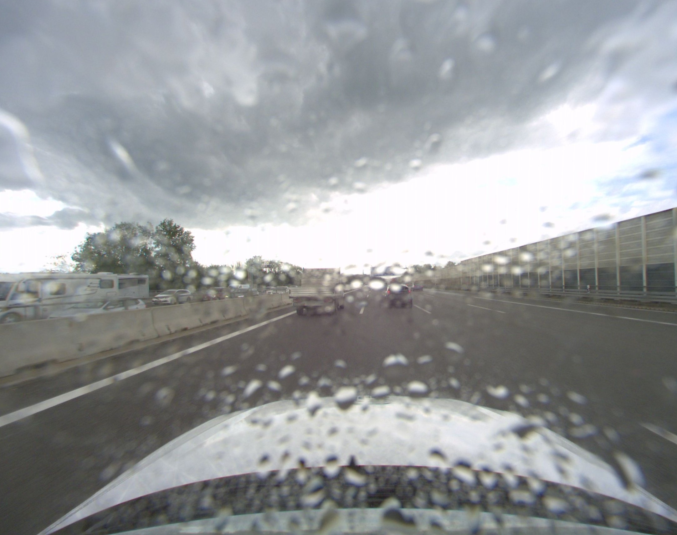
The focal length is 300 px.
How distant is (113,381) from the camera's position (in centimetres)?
511

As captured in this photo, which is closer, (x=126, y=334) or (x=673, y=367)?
(x=673, y=367)

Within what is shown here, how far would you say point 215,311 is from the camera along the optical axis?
39.8 ft

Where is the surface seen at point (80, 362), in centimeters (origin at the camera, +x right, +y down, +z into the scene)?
(-496, 184, 619)

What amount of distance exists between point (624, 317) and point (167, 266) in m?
90.1

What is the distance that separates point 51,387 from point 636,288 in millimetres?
27227

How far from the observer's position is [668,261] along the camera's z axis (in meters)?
16.1

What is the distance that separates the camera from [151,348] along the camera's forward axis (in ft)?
25.1

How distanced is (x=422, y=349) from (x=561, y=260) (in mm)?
26710

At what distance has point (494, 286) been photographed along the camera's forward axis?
135ft

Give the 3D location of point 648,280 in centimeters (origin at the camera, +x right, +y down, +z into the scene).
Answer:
(1917, 77, 1734)

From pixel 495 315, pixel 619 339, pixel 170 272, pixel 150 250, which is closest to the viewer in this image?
pixel 619 339

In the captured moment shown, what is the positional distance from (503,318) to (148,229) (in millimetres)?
88557

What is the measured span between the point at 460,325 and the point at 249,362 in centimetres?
743

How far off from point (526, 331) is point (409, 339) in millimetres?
3821

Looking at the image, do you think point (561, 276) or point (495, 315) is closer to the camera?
point (495, 315)

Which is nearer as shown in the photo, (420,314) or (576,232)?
(420,314)

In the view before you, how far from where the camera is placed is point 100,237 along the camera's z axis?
257 ft

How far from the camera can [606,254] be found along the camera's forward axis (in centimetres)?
2075

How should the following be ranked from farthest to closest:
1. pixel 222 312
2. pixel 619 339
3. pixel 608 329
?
pixel 222 312, pixel 608 329, pixel 619 339

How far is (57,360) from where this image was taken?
19.7ft

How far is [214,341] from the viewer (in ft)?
27.7

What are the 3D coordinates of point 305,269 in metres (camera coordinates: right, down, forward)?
(-1.55, 0.12, 14.88)
